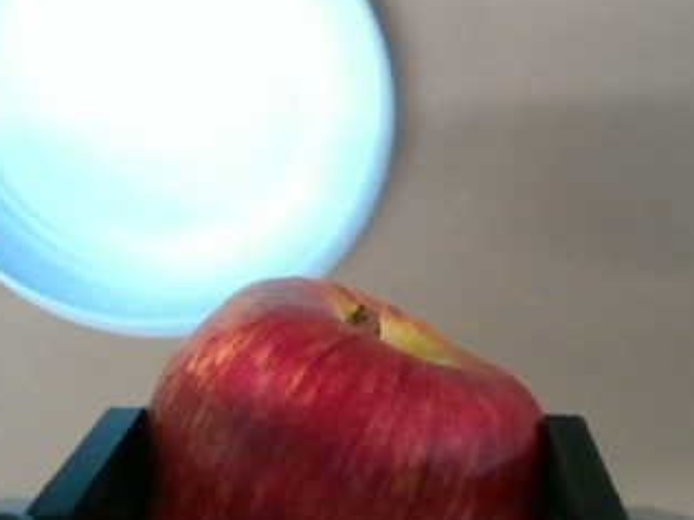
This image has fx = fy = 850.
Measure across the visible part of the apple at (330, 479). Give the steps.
Actual span ~ 6.1 cm
Opposite edges: (152, 473), (536, 486)
Span in pixels = sqrt((536 - 152)**2 + (486 - 473)**2) = 384 px
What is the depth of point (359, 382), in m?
0.129
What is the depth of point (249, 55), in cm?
34.5
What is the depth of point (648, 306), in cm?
38.6
